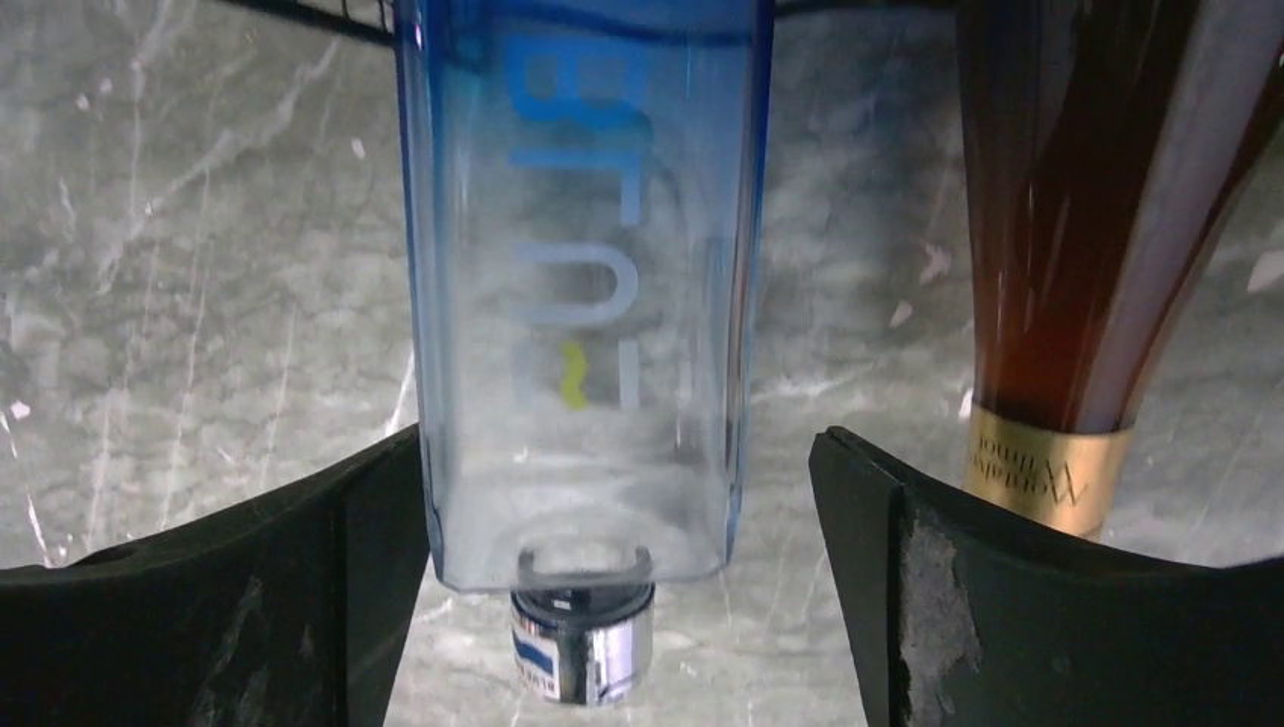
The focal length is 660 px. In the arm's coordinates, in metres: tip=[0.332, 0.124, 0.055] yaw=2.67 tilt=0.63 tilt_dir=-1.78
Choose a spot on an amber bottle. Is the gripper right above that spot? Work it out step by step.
Amber bottle: at (1090, 227)
Where the gripper would land: (628, 442)
Gap right in the image ≈ 0.087 m
Gap up in the image ≈ 0.049 m
Image right, in the arm's axes = (cos(yaw), sin(yaw)) = (cos(2.67), sin(2.67)) = (-0.891, 0.454)
Image up, in the arm's axes = (-sin(yaw), cos(yaw)) = (-0.454, -0.891)
Move = gap right * image right + gap up * image up = 0.087 * (-0.891, 0.454) + 0.049 * (-0.454, -0.891) = (-0.100, -0.004) m
New position = tip + move = (0.332, 0.124) + (-0.100, -0.004) = (0.232, 0.120) m
Length of the move = sqrt((-0.100)^2 + (-0.004)^2) = 0.100 m
Lined up (within 0.02 m)? 0.100 >= 0.02, so no
